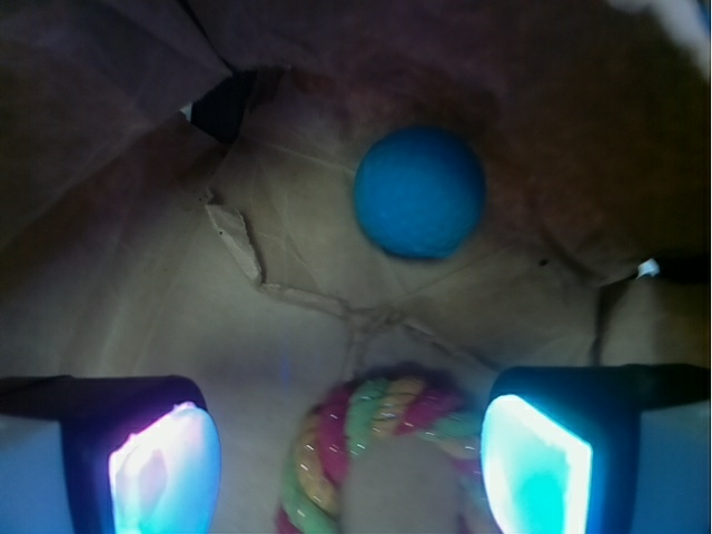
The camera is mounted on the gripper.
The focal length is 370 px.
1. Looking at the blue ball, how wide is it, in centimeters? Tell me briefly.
Best guess: 3.9 centimeters.
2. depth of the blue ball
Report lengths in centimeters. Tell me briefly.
The depth is 10.4 centimeters.
